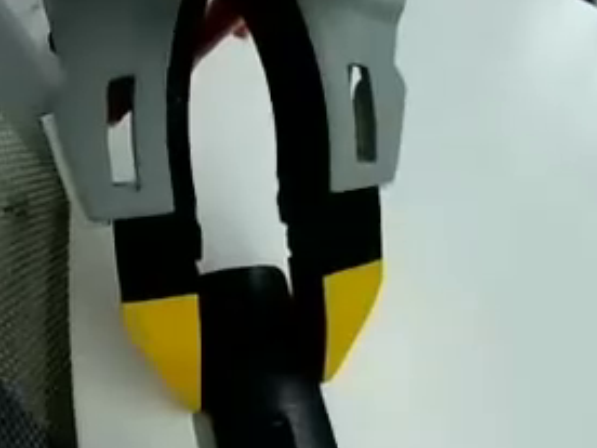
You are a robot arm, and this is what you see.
Range to the white tabletop at (x=582, y=306)?
Answer: 207 millimeters.
Which one is deeper in the image, the spot at (x=130, y=386) or the spot at (x=420, y=262)?
Answer: The spot at (x=420, y=262).
In terms of distance from the camera, does the remote at (x=280, y=418) exceed the spot at (x=418, y=122)? Answer yes or no.
Answer: No.
Which is nearer to the camera, would you say: the spot at (x=355, y=269) or the spot at (x=507, y=107)?
Answer: The spot at (x=355, y=269).
What's the distance to the spot at (x=146, y=323) from the camera position?
Answer: 113 millimeters.
What's the range from the camera to the spot at (x=245, y=57)?
Answer: 279 millimeters.
